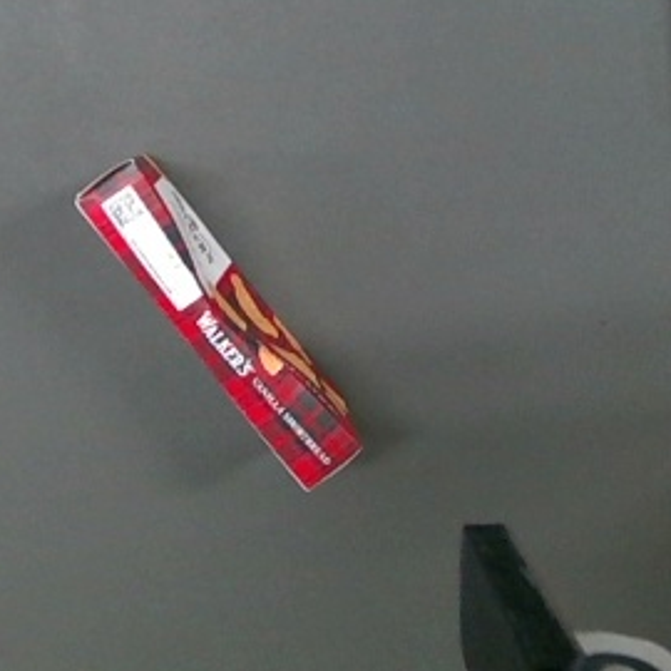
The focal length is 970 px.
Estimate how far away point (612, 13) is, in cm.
61.7
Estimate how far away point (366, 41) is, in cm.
61.9
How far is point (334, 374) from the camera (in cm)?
64.5
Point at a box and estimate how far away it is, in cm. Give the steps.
Pixel: (132, 205)
Opposite edges: (107, 174), (342, 466)
Apparent size = √((342 − 107)² + (466 − 174)²) = 375 px
Actual size ≈ 21.4 cm
Distance = focal length × actual size / apparent size = 970 × 21.4 / 375 = 55.4 cm
